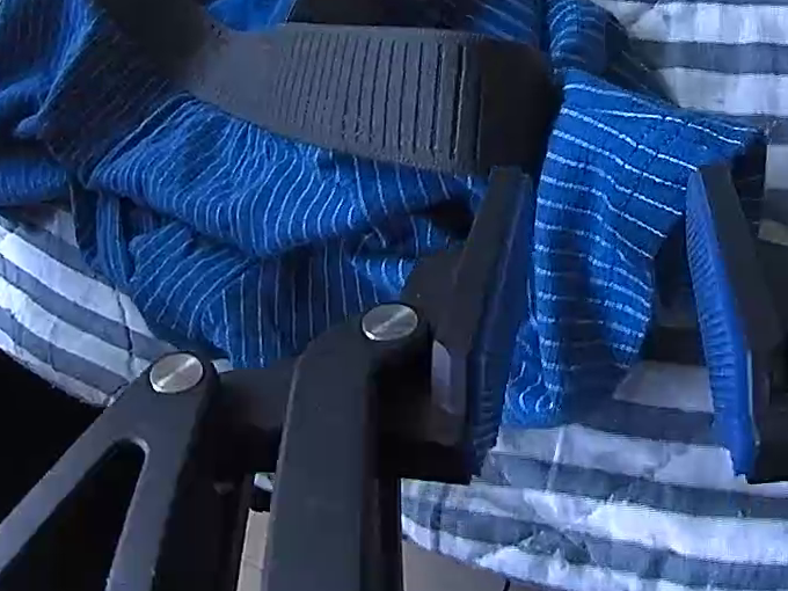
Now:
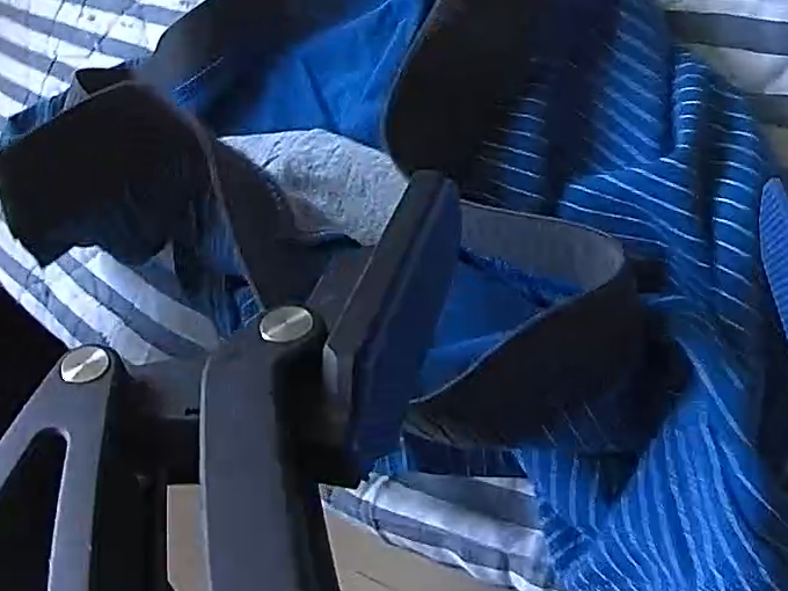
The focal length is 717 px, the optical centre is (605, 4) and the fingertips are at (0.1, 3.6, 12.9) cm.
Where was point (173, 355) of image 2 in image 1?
[77, 327]
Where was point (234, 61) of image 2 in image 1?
[133, 34]
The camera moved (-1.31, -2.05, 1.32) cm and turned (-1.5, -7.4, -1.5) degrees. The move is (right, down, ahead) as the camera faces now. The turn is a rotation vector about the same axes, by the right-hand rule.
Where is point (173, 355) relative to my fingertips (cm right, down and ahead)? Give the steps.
Match in image 1: (77, 327)
Lens distortion: large, but it mostly cancels out here
With the camera's turn undone = (77, 327) rotated by (1.5, 7.4, 1.5) degrees = (206, 269)
Parallax in y = 269 - 355 = -86 px
Pixels from centre = 269 - 4 = 265 px
Depth = (focal length * move down - pixels from centre * move ahead) / parallax = (717 * (-2.05) - 265 * 1.32) / (-86) = (-1469.85 - 349.8) / (-86) = -1819.65 / (-86) = 21.2 cm
Right of the camera ~ -16.4 cm
Down from the camera ~ 13.4 cm
From the fingertips = (right, down, depth) - fingertips = (-16.4, 13.4, 21.2) - (0.1, 3.6, 12.9) = (-16.5, 9.8, 8.3) cm
Between the fingers? no
